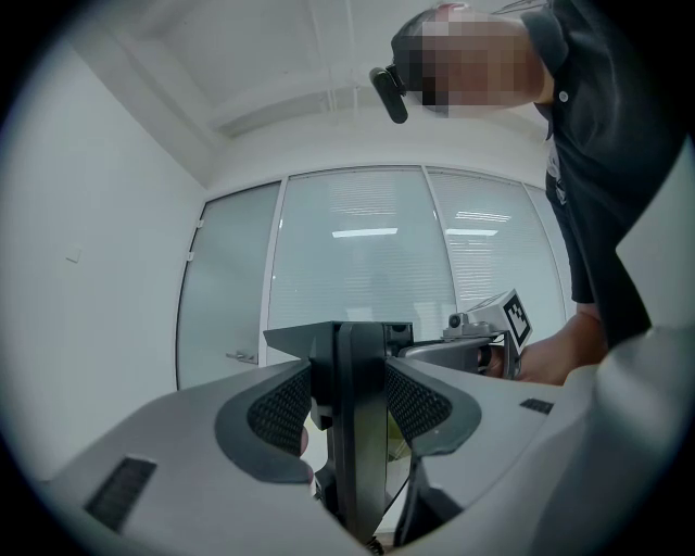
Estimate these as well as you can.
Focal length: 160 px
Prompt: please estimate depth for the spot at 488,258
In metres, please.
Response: About 0.811 m from the camera.

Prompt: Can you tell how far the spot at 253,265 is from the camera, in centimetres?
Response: The depth is 101.3 cm.

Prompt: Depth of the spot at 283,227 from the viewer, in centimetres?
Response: Maybe 104.4 cm.

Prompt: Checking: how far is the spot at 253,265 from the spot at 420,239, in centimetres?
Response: Roughly 107.9 cm in a straight line.

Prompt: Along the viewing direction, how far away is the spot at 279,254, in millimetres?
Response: It's 995 mm away.

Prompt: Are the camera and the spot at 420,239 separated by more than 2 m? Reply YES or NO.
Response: NO

